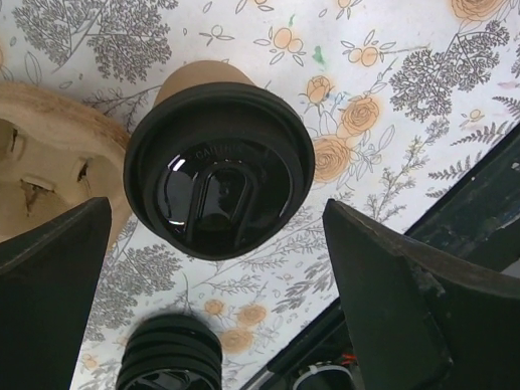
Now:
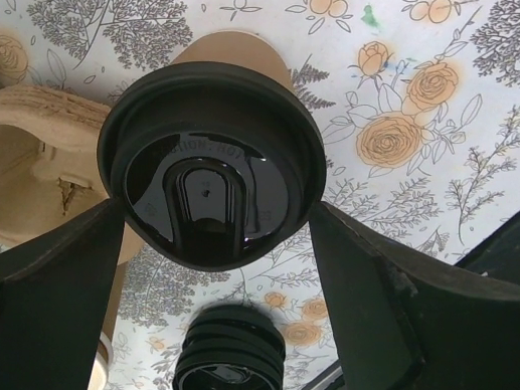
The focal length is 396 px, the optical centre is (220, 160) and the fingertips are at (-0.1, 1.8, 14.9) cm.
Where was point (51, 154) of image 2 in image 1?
[19, 154]
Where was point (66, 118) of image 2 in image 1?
[62, 116]
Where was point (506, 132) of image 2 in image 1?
[409, 156]
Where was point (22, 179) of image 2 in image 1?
out of view
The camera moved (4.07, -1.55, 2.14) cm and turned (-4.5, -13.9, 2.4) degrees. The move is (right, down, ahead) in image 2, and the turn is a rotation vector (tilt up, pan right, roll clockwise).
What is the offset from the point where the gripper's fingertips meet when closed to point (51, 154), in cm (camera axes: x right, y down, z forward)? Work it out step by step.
In image 1: (19, 154)
Lens distortion: small
With the camera's turn undone = (19, 154) rotated by (4.5, 13.9, -2.4) degrees = (127, 130)
Disparity in x = 127 − 51 = 76 px
Pixels from centre = 127 − 220 = -93 px
Depth = (focal length × move right − pixels from centre × move ahead) ÷ disparity = (396 × 4.07 − (-93) × 2.14) ÷ 76 = (1611.72 − (-199.02)) ÷ 76 = 1810.74 ÷ 76 = 23.8 cm
Right of the camera = (x − centre x) × depth ÷ focal length = (51 − 220) × 23.8 ÷ 396 = -10.2 cm
Down from the camera = (y − centre y) × depth ÷ focal length = (154 − 160) × 23.8 ÷ 396 = -0.4 cm
From the fingertips = (right, down, depth) − fingertips = (-10.2, -0.4, 23.8) − (-0.1, 1.8, 14.9) = (-10.1, -2.2, 8.9) cm
Between the fingers? no
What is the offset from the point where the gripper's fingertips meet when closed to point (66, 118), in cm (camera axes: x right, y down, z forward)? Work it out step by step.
In image 1: (62, 116)
Lens distortion: small
With the camera's turn undone = (62, 116) rotated by (4.5, 13.9, -2.4) degrees = (162, 92)
Disparity in x = 162 − 66 = 96 px
Pixels from centre = 162 − 220 = -58 px
Depth = (focal length × move right − pixels from centre × move ahead) ÷ disparity = (396 × 4.07 − (-58) × 2.14) ÷ 96 = (1611.72 − (-124.12)) ÷ 96 = 1735.84 ÷ 96 = 18.1 cm
Right of the camera = (x − centre x) × depth ÷ focal length = (66 − 220) × 18.1 ÷ 396 = -7.0 cm
Down from the camera = (y − centre y) × depth ÷ focal length = (118 − 160) × 18.1 ÷ 396 = -1.9 cm
From the fingertips = (right, down, depth) − fingertips = (-7.0, -1.9, 18.1) − (-0.1, 1.8, 14.9) = (-6.9, -3.7, 3.2) cm
Between the fingers? no
